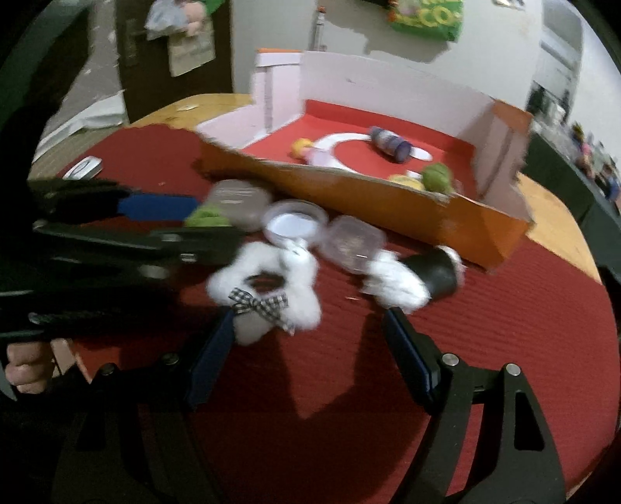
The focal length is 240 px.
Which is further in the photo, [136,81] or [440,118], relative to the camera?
[136,81]

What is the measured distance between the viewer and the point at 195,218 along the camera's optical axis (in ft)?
0.436

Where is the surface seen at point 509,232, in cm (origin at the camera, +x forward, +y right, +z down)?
(11.3, 12.7, -1.0)

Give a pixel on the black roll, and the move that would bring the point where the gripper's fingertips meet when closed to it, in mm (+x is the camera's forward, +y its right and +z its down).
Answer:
(431, 273), offset (-8, 67, -22)

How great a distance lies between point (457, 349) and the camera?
10.9 centimetres

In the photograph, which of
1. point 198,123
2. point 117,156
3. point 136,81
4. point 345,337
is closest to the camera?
point 345,337

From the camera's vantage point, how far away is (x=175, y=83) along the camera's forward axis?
0.911 metres

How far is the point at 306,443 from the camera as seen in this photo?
7.9 cm

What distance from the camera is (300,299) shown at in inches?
4.62

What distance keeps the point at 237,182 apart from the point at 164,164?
139 millimetres

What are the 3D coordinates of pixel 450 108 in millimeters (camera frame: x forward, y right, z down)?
(233, 183, -181)

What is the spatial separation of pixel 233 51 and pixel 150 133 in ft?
4.517

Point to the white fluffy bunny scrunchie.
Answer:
(268, 287)

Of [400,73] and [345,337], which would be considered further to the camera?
[400,73]

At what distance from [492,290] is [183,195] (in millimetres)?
227

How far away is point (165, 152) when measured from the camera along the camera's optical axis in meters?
0.255

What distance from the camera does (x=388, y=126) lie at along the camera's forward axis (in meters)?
0.290

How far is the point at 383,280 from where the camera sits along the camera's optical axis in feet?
0.389

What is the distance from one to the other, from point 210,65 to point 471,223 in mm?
1599
